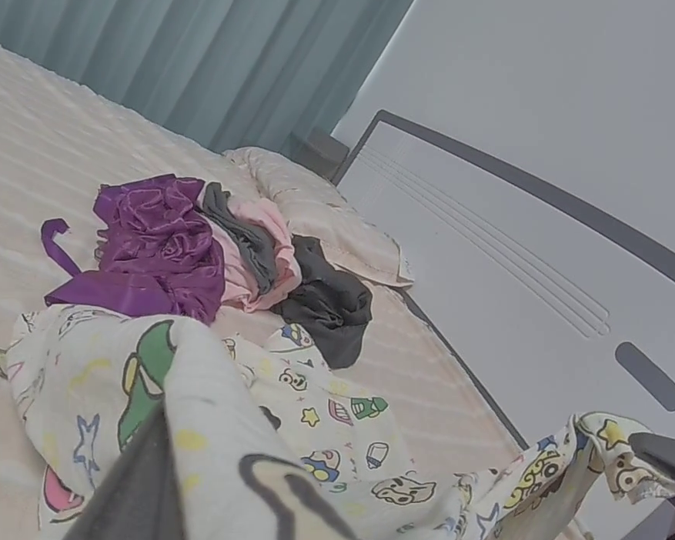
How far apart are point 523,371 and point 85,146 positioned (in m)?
1.014

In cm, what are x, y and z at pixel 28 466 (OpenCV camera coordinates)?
(-19.3, 14.6, 20.7)

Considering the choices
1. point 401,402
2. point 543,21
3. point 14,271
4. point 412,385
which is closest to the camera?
point 14,271

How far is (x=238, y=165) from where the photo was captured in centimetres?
132.0

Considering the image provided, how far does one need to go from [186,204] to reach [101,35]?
1.224 metres

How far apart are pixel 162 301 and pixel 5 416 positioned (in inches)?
7.66

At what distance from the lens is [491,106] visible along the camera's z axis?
3.803 feet

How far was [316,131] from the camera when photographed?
1853 millimetres

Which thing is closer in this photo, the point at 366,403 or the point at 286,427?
the point at 286,427

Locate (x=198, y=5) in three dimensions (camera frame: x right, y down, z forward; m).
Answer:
(-0.481, -1.027, 1.266)

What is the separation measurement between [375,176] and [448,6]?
778 mm

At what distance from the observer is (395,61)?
163.1cm

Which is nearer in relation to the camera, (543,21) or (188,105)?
(543,21)

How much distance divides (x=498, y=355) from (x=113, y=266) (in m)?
0.797

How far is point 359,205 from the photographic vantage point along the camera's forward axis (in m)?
1.449

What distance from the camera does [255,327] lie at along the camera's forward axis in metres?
0.575

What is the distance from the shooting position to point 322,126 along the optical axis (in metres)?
1.856

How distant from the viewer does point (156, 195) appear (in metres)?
0.515

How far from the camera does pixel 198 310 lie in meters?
0.436

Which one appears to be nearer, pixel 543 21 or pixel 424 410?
pixel 424 410

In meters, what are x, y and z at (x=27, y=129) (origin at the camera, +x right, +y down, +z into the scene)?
(-0.563, -0.251, 0.554)

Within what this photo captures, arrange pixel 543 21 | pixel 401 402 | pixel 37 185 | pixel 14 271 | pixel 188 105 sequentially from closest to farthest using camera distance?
1. pixel 14 271
2. pixel 37 185
3. pixel 401 402
4. pixel 543 21
5. pixel 188 105

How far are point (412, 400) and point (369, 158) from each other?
3.325ft
